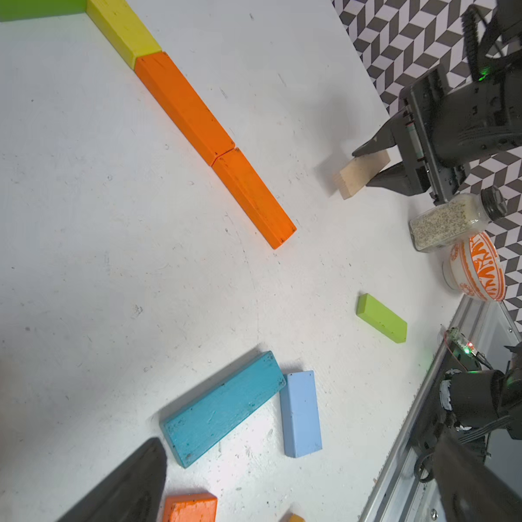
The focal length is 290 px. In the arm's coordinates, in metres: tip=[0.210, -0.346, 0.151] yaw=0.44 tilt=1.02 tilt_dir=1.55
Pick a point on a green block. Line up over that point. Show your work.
Green block: pixel (371, 310)
Where the gripper would land: (175, 425)
Offset right in the image ≈ 0.201 m
Offset up in the image ≈ 0.102 m
Image right, in the arm's axes = (cos(yaw), sin(yaw)) = (cos(0.44), sin(0.44)) = (0.905, 0.426)
Image up, in the arm's axes = (-sin(yaw), cos(yaw)) = (-0.426, 0.905)
Move = offset right × image right + offset up × image up = 0.201 × (0.905, 0.426) + 0.102 × (-0.426, 0.905) = (0.138, 0.178) m
Target = tip + move = (0.210, -0.346) + (0.138, 0.178) = (0.348, -0.168) m
Distance to move = √(0.138² + 0.178²) = 0.225 m
Already lined up (within 0.02 m)? 0.225 ≥ 0.02, so no
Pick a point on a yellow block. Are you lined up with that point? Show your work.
Yellow block: pixel (139, 38)
Where the gripper would land: (175, 425)
Offset right in the image ≈ -0.070 m
Offset up in the image ≈ 0.264 m
Image right, in the arm's axes = (cos(yaw), sin(yaw)) = (cos(0.44), sin(0.44)) = (0.905, 0.426)
Image up, in the arm's axes = (-sin(yaw), cos(yaw)) = (-0.426, 0.905)
Move = offset right × image right + offset up × image up = -0.070 × (0.905, 0.426) + 0.264 × (-0.426, 0.905) = (-0.176, 0.209) m
Target = tip + move = (0.210, -0.346) + (-0.176, 0.209) = (0.034, -0.137) m
Distance to move = √((-0.176)² + 0.209²) = 0.273 m
Lined up (within 0.02 m)? 0.273 ≥ 0.02, so no
